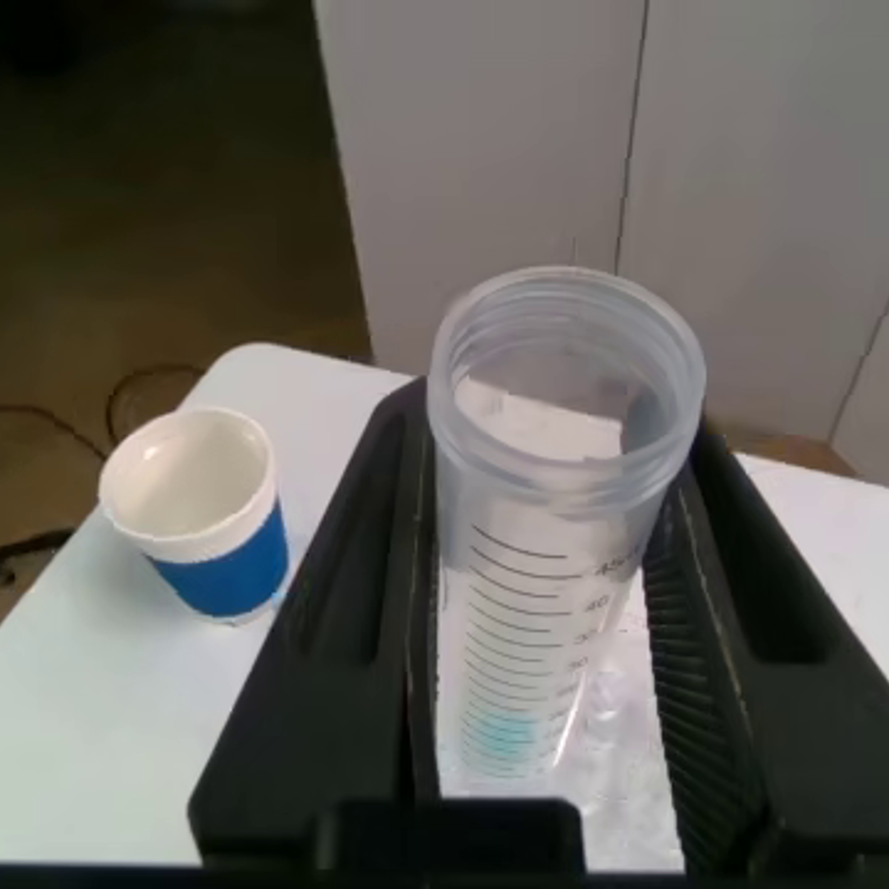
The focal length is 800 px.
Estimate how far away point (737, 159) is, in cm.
104.0
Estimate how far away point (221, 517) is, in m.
0.370
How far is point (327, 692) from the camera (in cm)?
7.6
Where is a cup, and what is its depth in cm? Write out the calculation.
Pixel: (198, 507)
Edge pixels: (176, 414), (208, 616)
Apparent size = √((208 - 176)² + (616 - 414)²) = 205 px
Actual size ≈ 10.0 cm
Depth = focal length · actual size / apparent size = 800 · 10.0 / 205 = 39.0 cm
